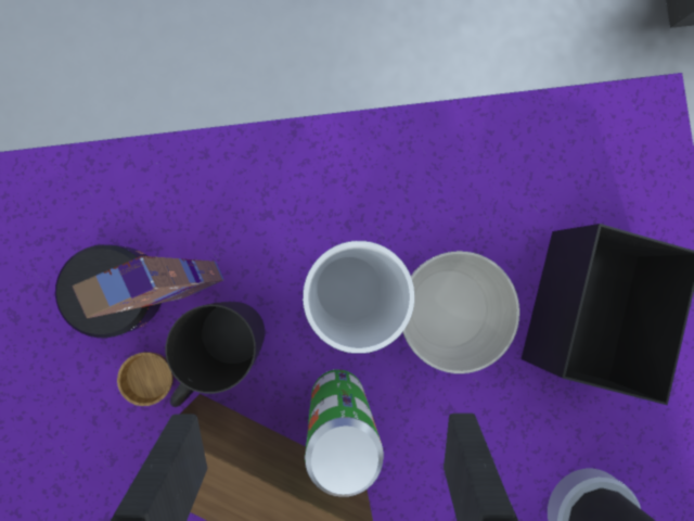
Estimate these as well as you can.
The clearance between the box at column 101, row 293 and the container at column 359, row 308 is 8.5 cm.
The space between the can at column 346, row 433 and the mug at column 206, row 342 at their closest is 6.0 cm.
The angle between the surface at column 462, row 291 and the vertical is 90 degrees.
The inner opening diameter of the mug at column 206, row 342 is 6.8 cm.
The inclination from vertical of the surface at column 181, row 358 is 2 degrees.
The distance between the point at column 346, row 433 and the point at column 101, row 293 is 17.6 cm.
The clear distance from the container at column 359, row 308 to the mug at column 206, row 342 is 4.8 cm.
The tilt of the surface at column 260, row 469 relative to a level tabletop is 90 degrees.
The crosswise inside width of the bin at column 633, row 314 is 9.6 cm.
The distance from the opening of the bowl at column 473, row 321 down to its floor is 3.2 cm.
